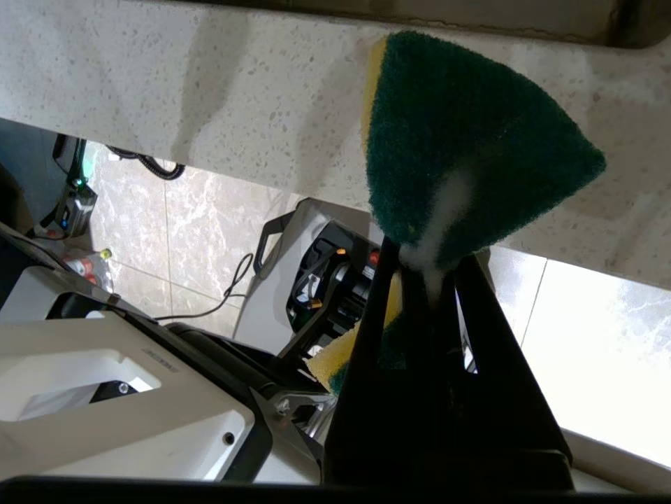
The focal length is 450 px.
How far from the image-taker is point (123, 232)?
1706 millimetres

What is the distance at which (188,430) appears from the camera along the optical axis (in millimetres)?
358

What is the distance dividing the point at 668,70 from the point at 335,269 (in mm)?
905

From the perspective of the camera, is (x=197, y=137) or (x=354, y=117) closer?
(x=354, y=117)

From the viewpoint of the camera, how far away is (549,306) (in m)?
1.069

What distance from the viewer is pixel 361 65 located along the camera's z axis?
0.241 m

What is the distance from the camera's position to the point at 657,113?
0.182 metres

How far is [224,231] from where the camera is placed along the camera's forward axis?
1.486m

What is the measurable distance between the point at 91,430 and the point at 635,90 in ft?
1.161

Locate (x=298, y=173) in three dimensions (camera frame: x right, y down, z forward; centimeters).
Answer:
(-2.2, -4.8, 27.8)

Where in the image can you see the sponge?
[463,141]

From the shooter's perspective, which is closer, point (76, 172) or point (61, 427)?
point (61, 427)

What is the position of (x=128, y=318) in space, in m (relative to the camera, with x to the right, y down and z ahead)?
(-0.208, 0.068, 0.478)

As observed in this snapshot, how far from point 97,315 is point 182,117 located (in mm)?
248

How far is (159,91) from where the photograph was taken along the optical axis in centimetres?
30.8

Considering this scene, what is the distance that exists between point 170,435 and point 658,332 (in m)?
1.057

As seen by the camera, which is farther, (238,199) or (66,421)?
(238,199)

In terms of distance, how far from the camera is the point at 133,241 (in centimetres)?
169.5
